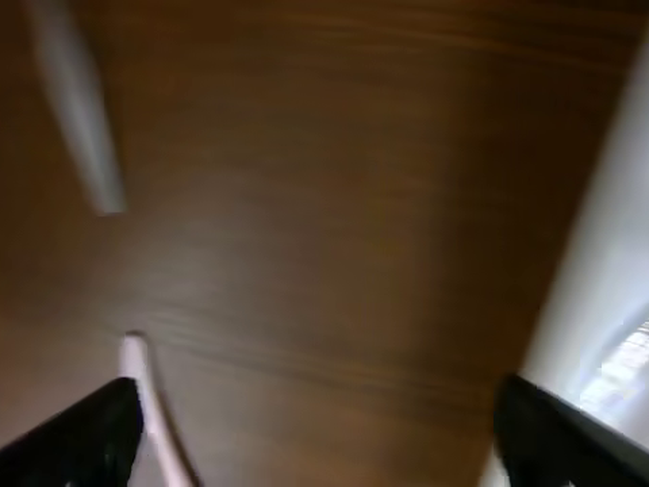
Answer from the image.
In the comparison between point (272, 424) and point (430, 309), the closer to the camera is point (430, 309).
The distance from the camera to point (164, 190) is 19.0 cm.
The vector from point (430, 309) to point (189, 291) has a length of 11.5 cm.
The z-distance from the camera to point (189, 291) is 21.5 cm.
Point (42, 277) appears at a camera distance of 23.4 cm.
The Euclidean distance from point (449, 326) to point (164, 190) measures 13.8 cm.
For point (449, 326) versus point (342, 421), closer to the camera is point (449, 326).
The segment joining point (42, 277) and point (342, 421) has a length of 18.0 cm.
